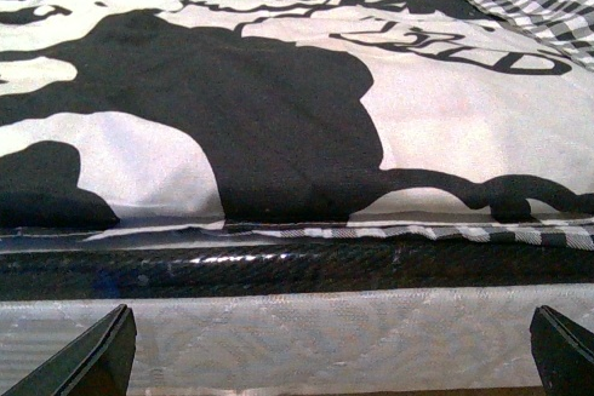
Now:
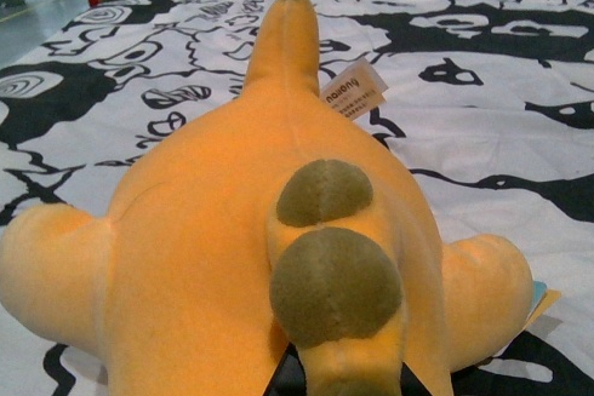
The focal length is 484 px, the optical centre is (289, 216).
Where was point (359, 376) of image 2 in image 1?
on the gripper
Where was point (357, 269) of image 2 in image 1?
out of view
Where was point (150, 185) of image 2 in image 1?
out of view
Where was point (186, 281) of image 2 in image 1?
out of view
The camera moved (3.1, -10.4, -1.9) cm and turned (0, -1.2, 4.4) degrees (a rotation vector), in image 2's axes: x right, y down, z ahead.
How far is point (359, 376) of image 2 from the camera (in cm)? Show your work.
Match in image 1: it moves with the camera, so can't triangulate
Estimated depth: about 6.8 cm
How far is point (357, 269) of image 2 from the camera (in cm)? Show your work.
Match in image 1: out of view, so can't triangulate
Estimated depth: about 7.2 cm
